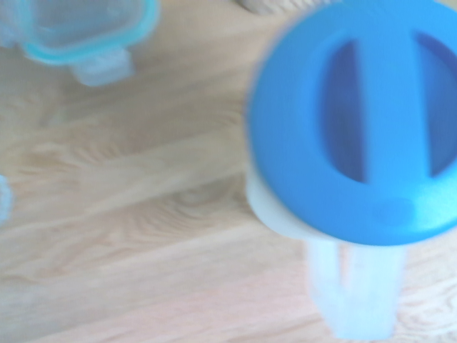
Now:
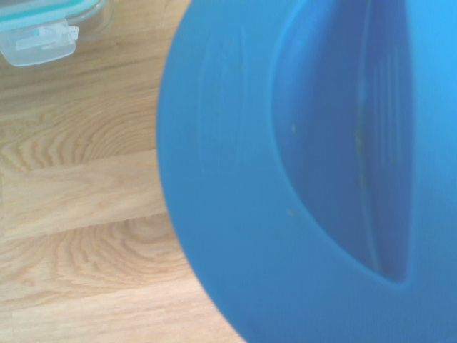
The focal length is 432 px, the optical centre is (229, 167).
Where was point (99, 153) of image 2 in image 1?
[149, 143]
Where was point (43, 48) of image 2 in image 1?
[106, 69]
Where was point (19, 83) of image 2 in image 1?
[82, 96]
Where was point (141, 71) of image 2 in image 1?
[173, 78]
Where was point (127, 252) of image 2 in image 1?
[179, 215]
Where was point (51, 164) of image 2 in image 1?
[114, 156]
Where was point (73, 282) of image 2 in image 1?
[142, 240]
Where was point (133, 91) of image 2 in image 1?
[169, 94]
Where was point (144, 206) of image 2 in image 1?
[188, 180]
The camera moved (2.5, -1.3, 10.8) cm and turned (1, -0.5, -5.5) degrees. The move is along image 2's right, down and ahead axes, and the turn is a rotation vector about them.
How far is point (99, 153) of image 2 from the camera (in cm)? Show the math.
In image 1: (149, 143)
Lens distortion: small
Corrected for the turn = (149, 143) rotated by (-1, 0.5, 5.5) degrees = (155, 143)
Disparity in x = 155 - 99 = 56 px
Pixels from centre = 155 - 229 = -74 px
Depth = (focal length * move right - pixels from centre * move ahead) / disparity = (432 * 2.5 - (-74) * 10.8) / 56 = (1080 - (-799.2)) / 56 = 1879.2 / 56 = 33.6 cm
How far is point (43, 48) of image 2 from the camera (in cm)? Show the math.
In image 1: (106, 69)
Lens distortion: small
Corrected for the turn = (106, 69) rotated by (-1, 0.5, 5.5) degrees = (120, 66)
Disparity in x = 120 - 43 = 77 px
Pixels from centre = 120 - 229 = -109 px
Depth = (focal length * move right - pixels from centre * move ahead) / disparity = (432 * 2.5 - (-109) * 10.8) / 77 = (1080 - (-1177.2)) / 77 = 2257.2 / 77 = 29.3 cm
